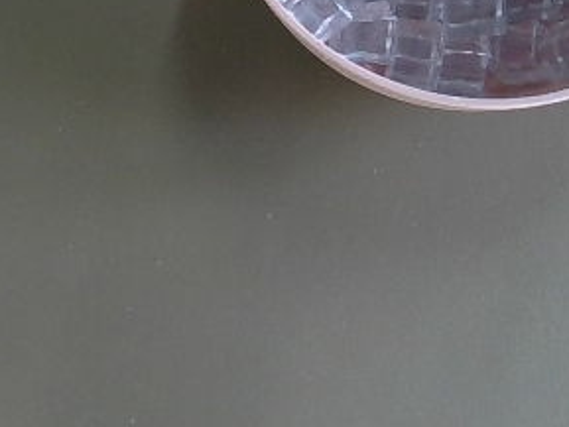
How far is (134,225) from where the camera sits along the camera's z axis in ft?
1.350

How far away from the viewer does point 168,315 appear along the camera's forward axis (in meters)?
0.408

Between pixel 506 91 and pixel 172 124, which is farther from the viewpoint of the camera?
pixel 172 124

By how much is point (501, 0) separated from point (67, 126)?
7.83 inches

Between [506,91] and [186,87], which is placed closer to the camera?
[506,91]

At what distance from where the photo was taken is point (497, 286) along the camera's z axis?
41.2cm

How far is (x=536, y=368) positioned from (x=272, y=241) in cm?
12.7

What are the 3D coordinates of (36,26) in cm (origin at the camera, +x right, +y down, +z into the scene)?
(-11.7, -8.8, 42.0)

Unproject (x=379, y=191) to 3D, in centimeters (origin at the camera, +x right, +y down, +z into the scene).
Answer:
(4.3, -1.0, 41.5)

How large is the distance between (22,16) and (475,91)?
0.212 meters

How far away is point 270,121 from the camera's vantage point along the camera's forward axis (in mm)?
418

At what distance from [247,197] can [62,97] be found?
0.098 metres

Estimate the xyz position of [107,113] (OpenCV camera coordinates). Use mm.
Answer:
(-82, -47, 416)

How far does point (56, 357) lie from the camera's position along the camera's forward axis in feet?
1.328

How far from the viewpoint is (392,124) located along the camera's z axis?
41.9 centimetres

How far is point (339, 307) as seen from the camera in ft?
1.344

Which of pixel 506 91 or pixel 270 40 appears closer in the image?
pixel 506 91

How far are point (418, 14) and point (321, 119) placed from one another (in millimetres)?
72

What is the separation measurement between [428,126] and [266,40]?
3.33 inches

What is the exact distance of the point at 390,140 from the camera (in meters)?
0.418

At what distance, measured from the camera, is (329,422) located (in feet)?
1.327
